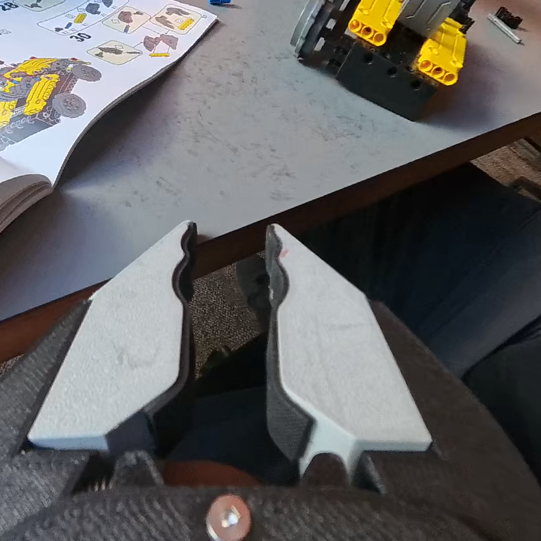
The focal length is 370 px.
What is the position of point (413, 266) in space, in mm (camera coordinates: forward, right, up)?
(374, 135, 5)

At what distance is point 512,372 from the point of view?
24.6 centimetres

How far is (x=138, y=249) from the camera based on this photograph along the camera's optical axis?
0.467ft

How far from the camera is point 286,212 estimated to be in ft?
0.58

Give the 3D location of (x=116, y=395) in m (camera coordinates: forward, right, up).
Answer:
(0.068, -0.030, -0.024)

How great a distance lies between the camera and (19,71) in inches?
6.07

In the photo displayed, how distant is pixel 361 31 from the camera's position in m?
0.22

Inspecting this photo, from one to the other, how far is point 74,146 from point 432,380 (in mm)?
154

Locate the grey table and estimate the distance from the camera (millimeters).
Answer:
(222, 131), 192 millimeters

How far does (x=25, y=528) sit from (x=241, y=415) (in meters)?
0.17

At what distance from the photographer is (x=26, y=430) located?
0.06 meters

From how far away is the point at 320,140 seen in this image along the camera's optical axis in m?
0.21

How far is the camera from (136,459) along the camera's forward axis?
58mm
